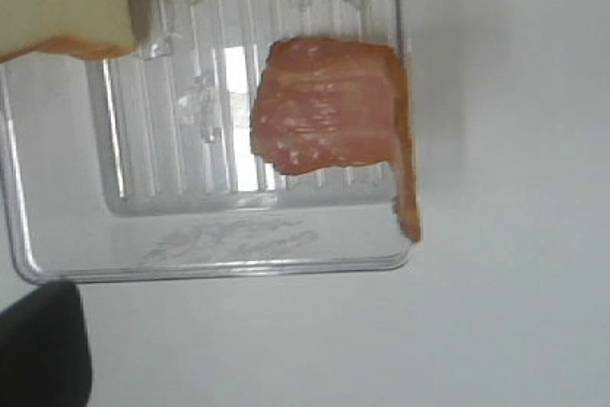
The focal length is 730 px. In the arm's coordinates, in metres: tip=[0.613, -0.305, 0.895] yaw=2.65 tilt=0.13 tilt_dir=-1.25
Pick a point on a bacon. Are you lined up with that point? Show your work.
Bacon: pixel (331, 98)
Where the gripper would land: (380, 122)
Gap right in the picture: about -0.018 m
Gap up in the picture: about 0.004 m
Picture right, in the arm's axes = (cos(yaw), sin(yaw)) = (cos(2.65), sin(2.65)) = (-0.882, 0.472)
Picture up, in the arm's axes = (-sin(yaw), cos(yaw)) = (-0.472, -0.882)
Move = gap right * picture right + gap up * picture up = -0.018 * (-0.882, 0.472) + 0.004 * (-0.472, -0.882) = (0.014, -0.012) m
Goal = tip + move = (0.613, -0.305) + (0.014, -0.012) = (0.627, -0.317) m
Distance to move = sqrt(0.014^2 + (-0.012)^2) = 0.018 m
Lined up (within 0.02 m)? 0.018 < 0.02, so yes
